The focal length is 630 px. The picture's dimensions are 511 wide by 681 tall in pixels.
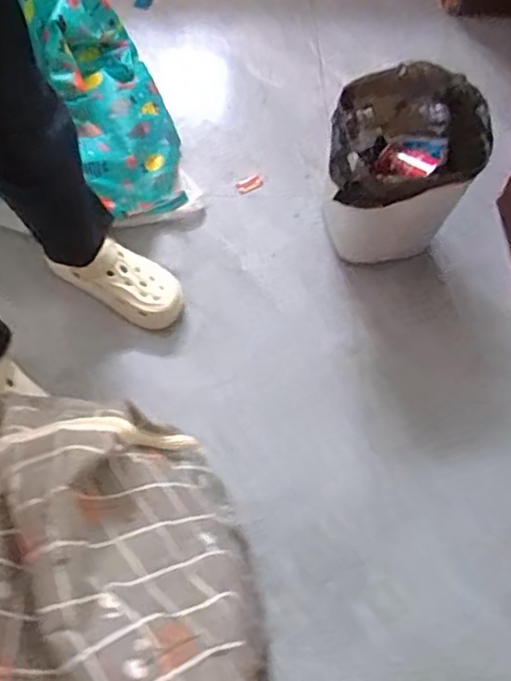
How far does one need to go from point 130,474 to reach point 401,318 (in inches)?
25.31

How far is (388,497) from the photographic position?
986 mm

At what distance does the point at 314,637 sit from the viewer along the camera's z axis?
0.922 meters

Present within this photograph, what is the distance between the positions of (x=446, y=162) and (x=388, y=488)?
52.0cm

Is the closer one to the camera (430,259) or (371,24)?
(430,259)

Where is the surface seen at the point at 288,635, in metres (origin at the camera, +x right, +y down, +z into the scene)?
(0.045, 0.411, 0.918)

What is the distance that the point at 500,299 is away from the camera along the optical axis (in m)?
1.147

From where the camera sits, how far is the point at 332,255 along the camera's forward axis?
3.777 ft

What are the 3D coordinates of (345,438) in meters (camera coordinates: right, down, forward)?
(0.141, 0.152, 1.017)

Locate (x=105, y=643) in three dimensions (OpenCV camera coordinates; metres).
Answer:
(-0.105, 0.209, 0.449)

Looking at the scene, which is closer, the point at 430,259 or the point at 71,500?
the point at 71,500

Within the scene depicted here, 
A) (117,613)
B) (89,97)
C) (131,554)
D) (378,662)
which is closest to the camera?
(117,613)

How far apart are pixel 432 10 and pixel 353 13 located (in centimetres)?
18.9

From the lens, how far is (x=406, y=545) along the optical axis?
3.167 ft

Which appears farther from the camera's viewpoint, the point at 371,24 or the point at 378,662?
the point at 371,24

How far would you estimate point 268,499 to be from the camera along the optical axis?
987 mm

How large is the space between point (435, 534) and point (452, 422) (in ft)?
0.583

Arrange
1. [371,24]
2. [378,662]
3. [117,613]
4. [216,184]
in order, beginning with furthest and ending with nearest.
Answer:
[371,24] > [216,184] > [378,662] > [117,613]

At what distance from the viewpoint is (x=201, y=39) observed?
1.428 meters

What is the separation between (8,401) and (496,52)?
51.47 inches

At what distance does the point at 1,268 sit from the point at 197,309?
44.8 centimetres

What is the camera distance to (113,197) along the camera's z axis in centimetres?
104.7

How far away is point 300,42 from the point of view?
138.7 centimetres
